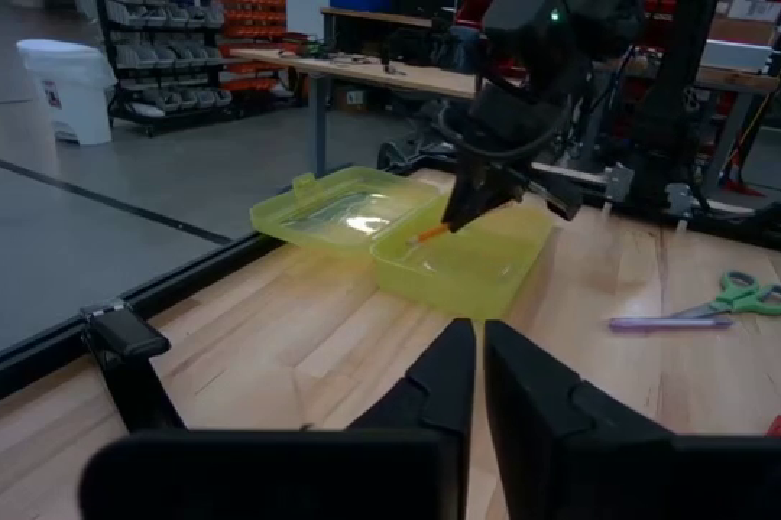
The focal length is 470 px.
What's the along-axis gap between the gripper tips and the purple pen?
It's 11.5 inches.
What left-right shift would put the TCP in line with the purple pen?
I'd say 6.0 inches to the right.
